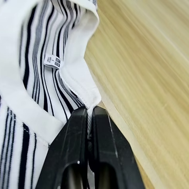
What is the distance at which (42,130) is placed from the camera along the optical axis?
0.262 ft

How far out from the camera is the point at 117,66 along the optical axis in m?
0.151

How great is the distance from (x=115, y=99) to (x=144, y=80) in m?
0.053

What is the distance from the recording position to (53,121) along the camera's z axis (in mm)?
85

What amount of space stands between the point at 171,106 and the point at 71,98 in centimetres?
11.9

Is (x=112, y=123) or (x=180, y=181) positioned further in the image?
(x=180, y=181)

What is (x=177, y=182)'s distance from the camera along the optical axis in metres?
0.103

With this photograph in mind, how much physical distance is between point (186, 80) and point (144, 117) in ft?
0.332

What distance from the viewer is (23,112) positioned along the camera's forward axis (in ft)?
0.267

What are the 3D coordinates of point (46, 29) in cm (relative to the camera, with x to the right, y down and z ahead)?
(-5.1, -6.8, 12.9)

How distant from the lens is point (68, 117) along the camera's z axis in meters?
0.090

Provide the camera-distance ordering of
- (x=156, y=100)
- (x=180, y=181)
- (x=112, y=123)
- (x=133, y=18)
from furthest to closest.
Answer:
1. (x=133, y=18)
2. (x=156, y=100)
3. (x=180, y=181)
4. (x=112, y=123)

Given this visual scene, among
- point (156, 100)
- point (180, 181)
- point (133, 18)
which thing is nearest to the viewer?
point (180, 181)

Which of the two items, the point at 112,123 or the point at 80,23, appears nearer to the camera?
the point at 112,123

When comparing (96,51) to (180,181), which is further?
(96,51)

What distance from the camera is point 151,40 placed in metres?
0.197

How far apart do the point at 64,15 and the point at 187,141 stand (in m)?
0.197

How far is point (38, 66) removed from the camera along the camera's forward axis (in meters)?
0.109

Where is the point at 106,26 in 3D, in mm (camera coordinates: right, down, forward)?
(17, -100, 182)

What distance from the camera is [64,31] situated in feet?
0.456

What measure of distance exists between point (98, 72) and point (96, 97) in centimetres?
4.3

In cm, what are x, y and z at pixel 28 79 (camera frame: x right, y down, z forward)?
(-5.4, -1.3, 9.7)

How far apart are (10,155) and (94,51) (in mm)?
133
